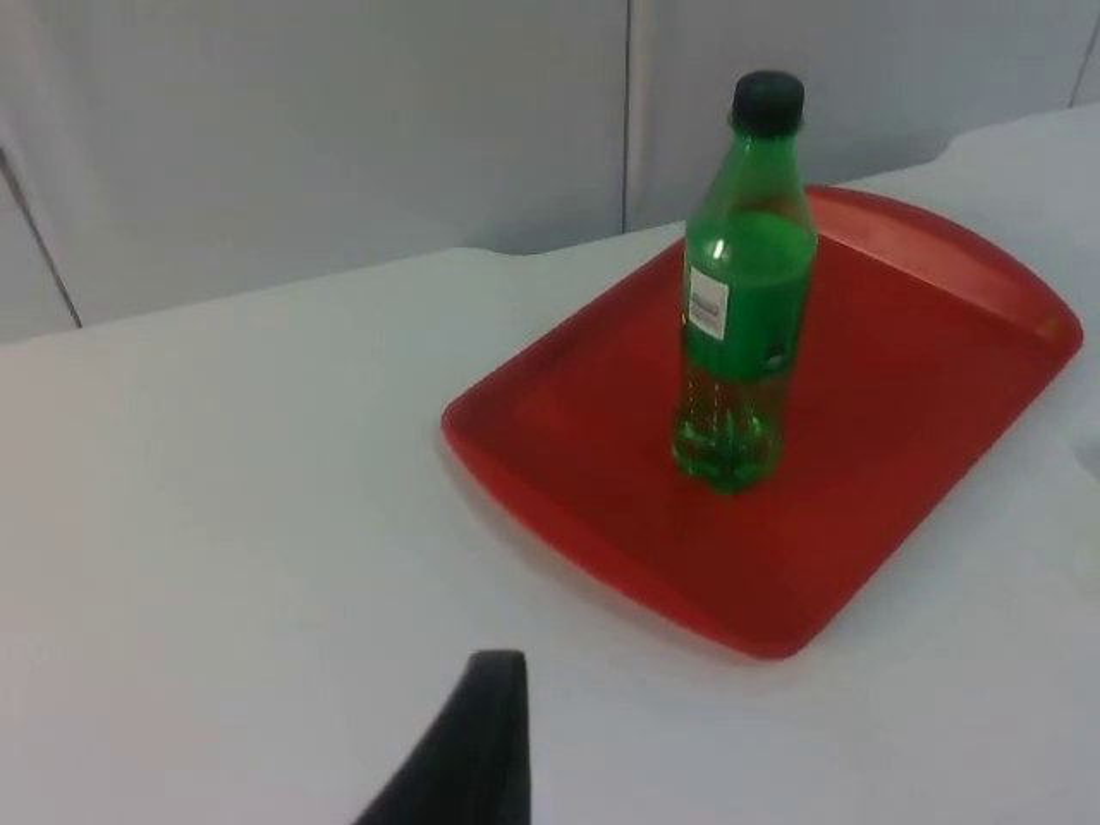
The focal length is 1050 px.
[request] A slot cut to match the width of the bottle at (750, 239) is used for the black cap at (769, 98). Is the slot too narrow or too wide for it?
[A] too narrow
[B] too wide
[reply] B
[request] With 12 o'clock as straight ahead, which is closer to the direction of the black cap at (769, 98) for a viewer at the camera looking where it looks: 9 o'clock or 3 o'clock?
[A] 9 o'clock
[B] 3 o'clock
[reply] B
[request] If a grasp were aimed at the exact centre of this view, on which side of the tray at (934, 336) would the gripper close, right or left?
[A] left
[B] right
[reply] A
